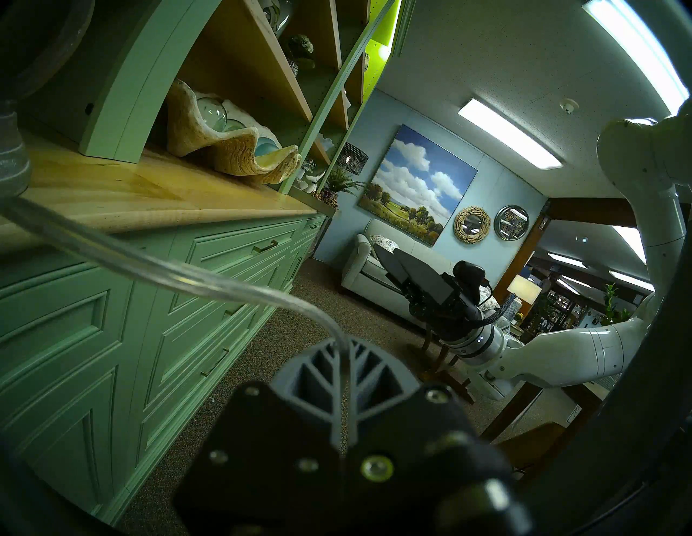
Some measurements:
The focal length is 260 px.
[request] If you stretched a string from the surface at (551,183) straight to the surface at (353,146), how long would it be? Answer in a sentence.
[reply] The surface at (551,183) and the surface at (353,146) sit about 2716mm from each other.
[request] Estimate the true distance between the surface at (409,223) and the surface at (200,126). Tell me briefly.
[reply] Straight-line distance, the surface at (409,223) to the surface at (200,126): 3345mm.
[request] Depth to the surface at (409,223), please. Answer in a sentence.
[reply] From the lens, the surface at (409,223) is about 3607mm away.
